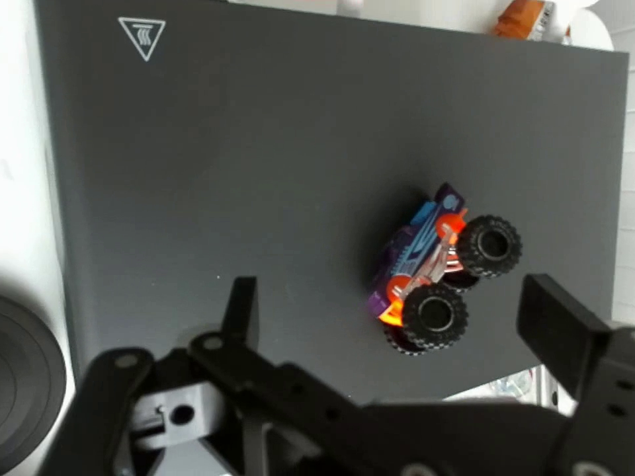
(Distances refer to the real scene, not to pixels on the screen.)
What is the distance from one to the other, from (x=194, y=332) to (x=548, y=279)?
13.3 cm

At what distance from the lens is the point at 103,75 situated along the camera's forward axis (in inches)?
6.70

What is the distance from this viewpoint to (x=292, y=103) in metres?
0.207

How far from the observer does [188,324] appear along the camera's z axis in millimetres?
197

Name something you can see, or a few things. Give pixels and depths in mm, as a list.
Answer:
- oven (241, 133): 198 mm
- toy car (423, 258): 217 mm

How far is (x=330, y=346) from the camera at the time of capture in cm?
23.4

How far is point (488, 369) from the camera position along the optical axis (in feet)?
0.966

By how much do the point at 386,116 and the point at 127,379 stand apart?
0.571ft

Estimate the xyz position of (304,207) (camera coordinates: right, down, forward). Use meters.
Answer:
(-0.006, -0.014, 0.217)

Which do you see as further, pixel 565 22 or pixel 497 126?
pixel 565 22

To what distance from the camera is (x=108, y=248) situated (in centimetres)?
17.8

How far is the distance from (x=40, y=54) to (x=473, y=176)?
20.9 cm

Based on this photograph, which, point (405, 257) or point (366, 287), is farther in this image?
point (366, 287)

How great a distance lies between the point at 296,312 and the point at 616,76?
0.262 meters

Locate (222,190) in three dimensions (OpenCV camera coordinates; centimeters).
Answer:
(-3.9, -2.0, 19.7)

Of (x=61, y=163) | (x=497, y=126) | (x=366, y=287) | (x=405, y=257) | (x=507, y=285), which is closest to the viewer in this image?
(x=61, y=163)

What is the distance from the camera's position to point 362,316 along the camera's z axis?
242mm

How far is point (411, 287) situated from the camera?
8.45 inches
